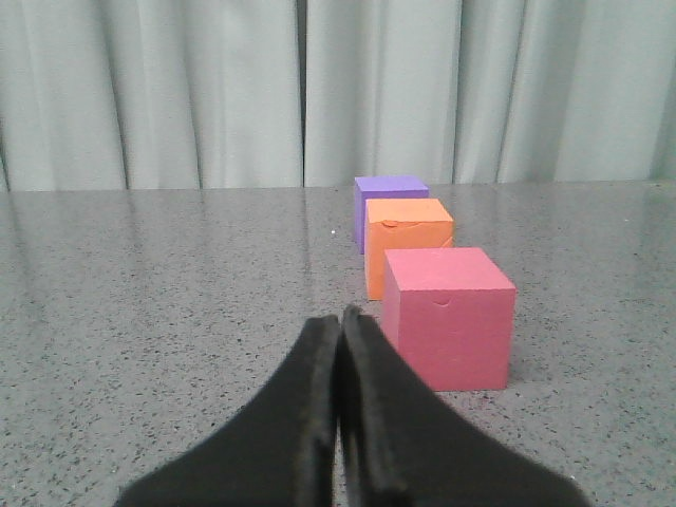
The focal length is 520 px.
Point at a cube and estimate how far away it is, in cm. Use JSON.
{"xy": [447, 317], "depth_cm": 26.4}
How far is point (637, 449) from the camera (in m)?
0.24
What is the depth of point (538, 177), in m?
0.75
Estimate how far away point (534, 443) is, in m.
0.24
